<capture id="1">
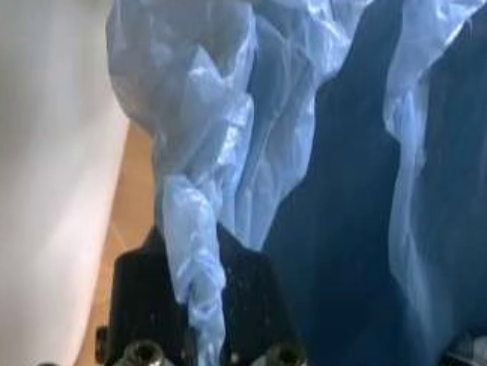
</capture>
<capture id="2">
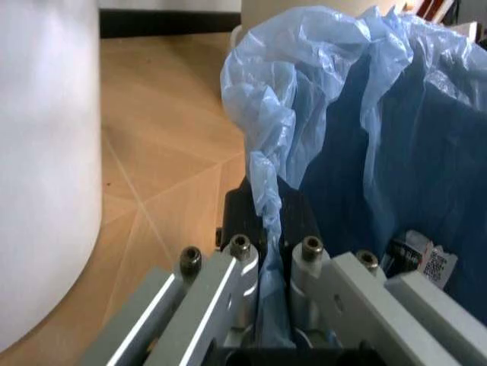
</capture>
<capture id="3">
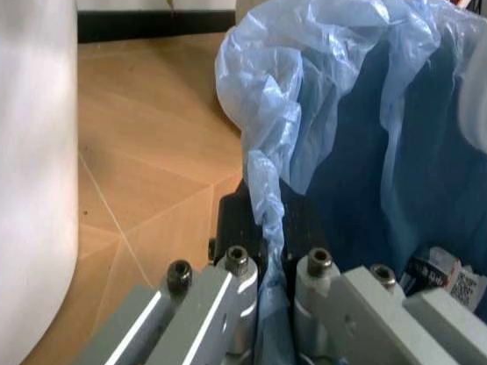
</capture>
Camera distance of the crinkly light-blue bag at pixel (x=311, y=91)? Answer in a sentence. It's about 13.3cm away.
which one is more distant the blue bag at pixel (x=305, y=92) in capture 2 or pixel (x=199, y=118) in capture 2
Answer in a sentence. Pixel (x=199, y=118) in capture 2 is further away.
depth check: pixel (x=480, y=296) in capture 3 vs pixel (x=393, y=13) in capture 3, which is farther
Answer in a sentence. That would be pixel (x=480, y=296) in capture 3.
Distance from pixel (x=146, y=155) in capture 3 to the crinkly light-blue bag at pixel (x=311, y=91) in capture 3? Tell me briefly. approx 51.3cm
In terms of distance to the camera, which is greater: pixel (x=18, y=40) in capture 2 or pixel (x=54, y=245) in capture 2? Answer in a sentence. The farther one is pixel (x=54, y=245) in capture 2.
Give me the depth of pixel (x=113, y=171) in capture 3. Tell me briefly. Roughly 53.7cm from the viewpoint.
